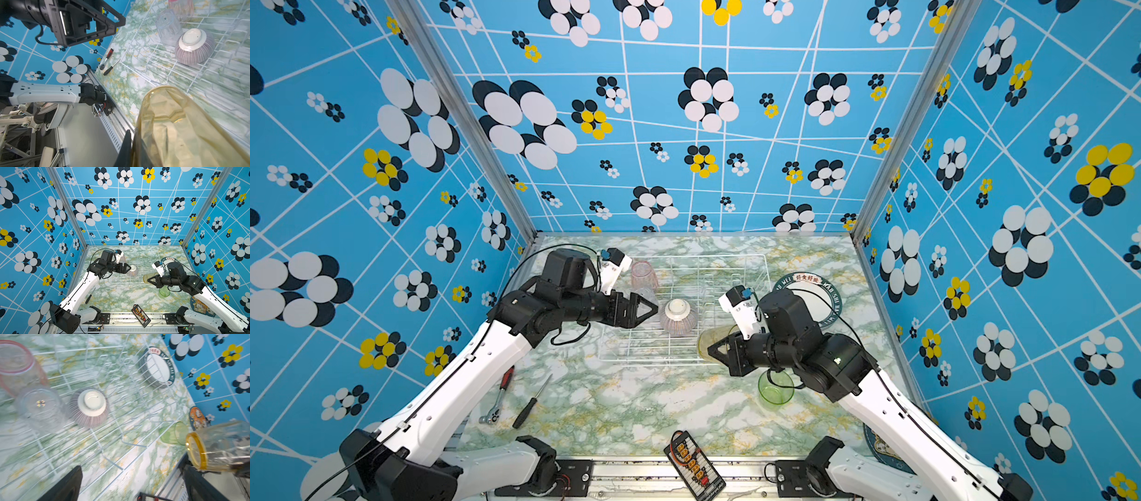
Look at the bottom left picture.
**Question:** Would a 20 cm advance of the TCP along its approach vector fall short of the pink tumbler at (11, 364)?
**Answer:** nope

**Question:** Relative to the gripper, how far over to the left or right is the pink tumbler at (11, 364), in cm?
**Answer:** 20.5 cm left

